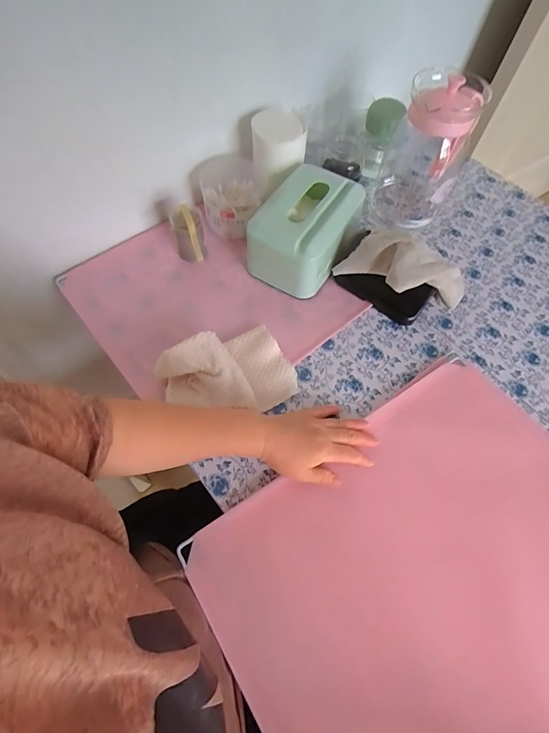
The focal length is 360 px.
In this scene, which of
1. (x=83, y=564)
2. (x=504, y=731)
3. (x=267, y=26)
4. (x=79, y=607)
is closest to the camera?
(x=79, y=607)

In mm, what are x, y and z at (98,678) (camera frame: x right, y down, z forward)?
(-90, 159, 185)

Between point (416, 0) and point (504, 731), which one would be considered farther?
point (416, 0)

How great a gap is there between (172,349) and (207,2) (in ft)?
1.114

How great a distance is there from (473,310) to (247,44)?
482 millimetres

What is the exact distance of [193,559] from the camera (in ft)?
1.268

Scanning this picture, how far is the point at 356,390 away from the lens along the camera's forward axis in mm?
496

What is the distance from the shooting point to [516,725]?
1.153 feet

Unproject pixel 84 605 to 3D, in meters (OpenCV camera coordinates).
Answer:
(-0.110, 0.138, 0.209)

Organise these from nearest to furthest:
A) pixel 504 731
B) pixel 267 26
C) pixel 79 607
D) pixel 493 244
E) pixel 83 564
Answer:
pixel 79 607 → pixel 83 564 → pixel 504 731 → pixel 267 26 → pixel 493 244

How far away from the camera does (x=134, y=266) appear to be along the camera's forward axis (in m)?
0.584

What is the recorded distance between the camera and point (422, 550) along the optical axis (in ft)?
1.543

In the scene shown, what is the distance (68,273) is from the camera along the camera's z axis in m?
0.560

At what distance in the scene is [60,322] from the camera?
0.590 metres

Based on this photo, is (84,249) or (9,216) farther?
(84,249)

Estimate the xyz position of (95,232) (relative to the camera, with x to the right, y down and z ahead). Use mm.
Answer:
(-238, -177, 481)

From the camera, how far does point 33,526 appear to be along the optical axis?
0.681ft

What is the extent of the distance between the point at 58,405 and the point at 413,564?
453 mm

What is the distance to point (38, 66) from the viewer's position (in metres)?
0.163

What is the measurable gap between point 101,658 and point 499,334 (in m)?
0.595

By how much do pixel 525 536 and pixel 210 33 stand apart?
2.198 ft

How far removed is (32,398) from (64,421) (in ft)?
0.099
